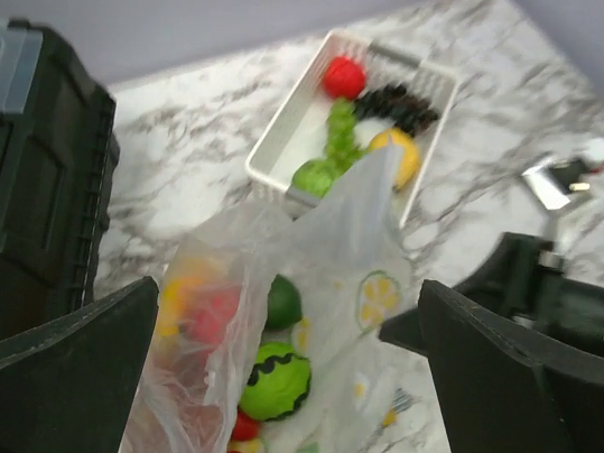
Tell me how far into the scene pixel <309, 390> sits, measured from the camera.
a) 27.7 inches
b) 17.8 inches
b
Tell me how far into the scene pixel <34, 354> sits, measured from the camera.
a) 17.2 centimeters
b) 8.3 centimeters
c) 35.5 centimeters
b
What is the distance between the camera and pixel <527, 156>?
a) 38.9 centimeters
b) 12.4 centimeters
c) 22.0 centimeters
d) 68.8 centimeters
d
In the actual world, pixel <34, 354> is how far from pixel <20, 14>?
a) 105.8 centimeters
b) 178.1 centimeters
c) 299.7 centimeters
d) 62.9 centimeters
d
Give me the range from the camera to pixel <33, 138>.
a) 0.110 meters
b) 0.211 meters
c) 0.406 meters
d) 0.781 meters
c
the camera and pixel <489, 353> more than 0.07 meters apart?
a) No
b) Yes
b
